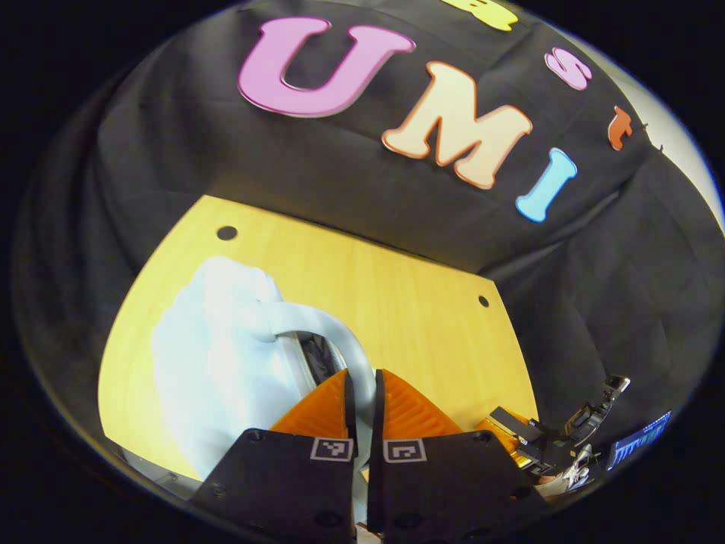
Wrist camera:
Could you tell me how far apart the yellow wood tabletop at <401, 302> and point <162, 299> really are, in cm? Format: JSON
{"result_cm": 56.3}
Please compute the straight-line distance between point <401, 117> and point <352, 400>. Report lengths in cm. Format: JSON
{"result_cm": 55.1}
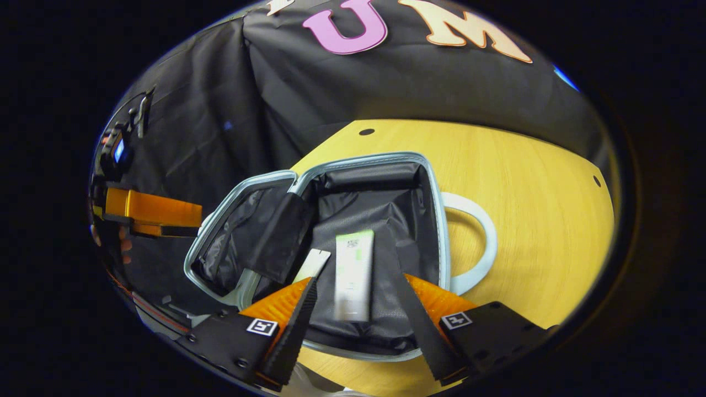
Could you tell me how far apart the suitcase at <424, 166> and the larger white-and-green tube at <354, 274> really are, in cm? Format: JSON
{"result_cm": 20.6}
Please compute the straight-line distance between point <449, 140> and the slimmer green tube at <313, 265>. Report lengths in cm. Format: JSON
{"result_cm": 47.3}
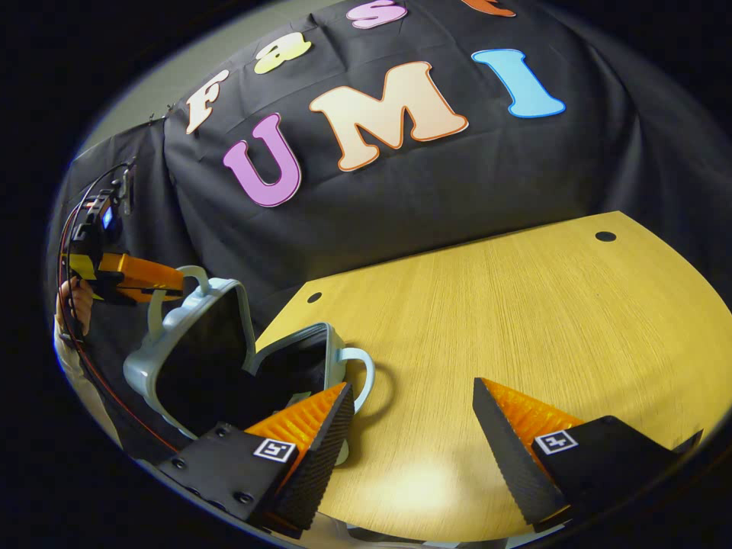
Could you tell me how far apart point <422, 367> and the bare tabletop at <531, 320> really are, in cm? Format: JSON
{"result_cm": 20.1}
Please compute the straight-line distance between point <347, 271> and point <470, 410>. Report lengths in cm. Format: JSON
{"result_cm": 65.6}
